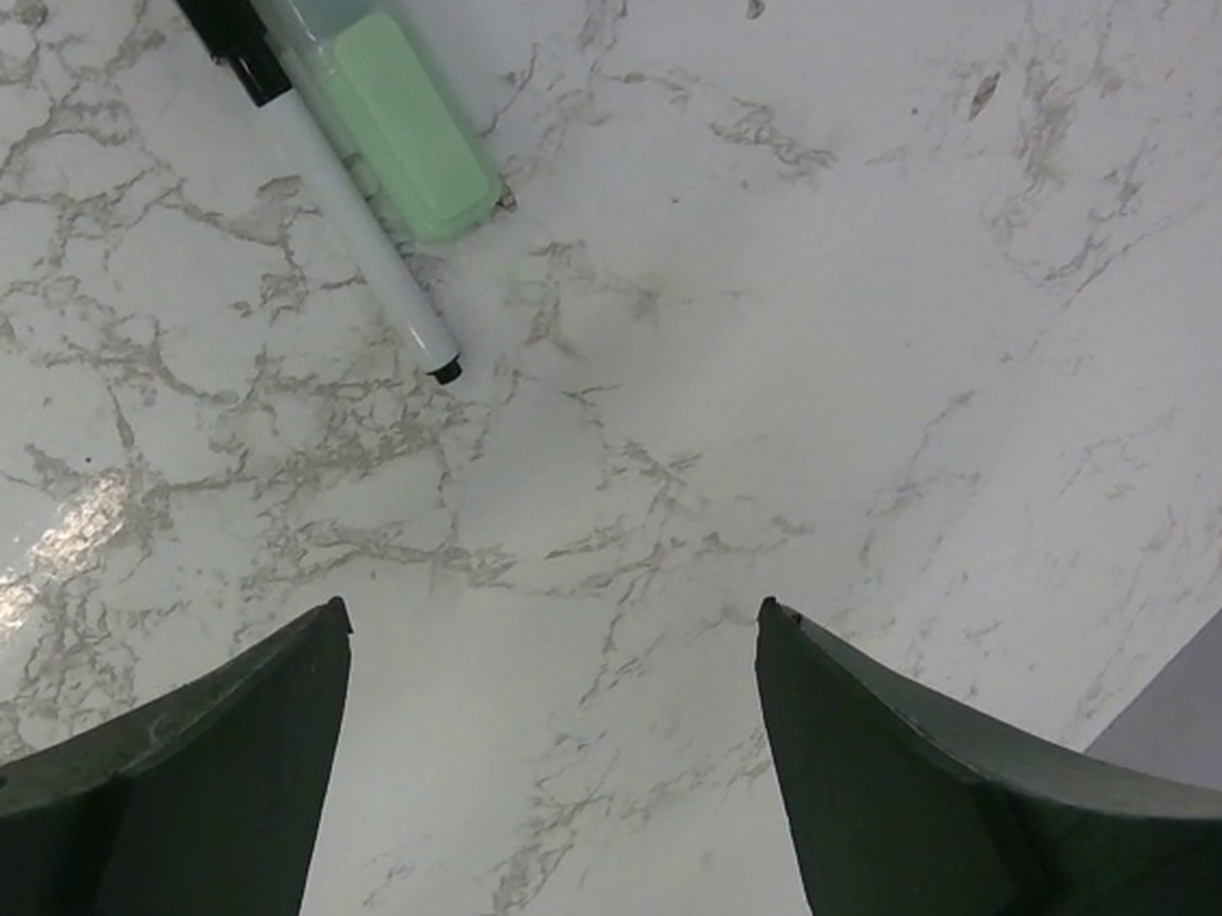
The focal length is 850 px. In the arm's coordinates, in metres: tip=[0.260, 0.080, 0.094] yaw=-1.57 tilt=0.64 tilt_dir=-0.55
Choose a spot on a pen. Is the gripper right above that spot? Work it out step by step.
Pen: at (345, 205)
Spot straight below the gripper: (436, 492)
Error right in the picture ≈ -0.019 m
Error up in the picture ≈ 0.071 m
Picture right, in the arm's axes = (cos(yaw), sin(yaw)) = (cos(-1.57), sin(-1.57)) = (0.001, -1.000)
Picture up, in the arm's axes = (-sin(yaw), cos(yaw)) = (1.000, 0.001)
Move = error right × picture right + error up × picture up = -0.019 × (0.001, -1.000) + 0.071 × (1.000, 0.001) = (0.071, 0.019) m
New position = tip + move = (0.260, 0.080) + (0.071, 0.019) = (0.331, 0.099) m
Length of the move = √(0.071² + 0.019²) = 0.073 m
Lined up (within 0.02 m)? 0.073 ≥ 0.02, so no
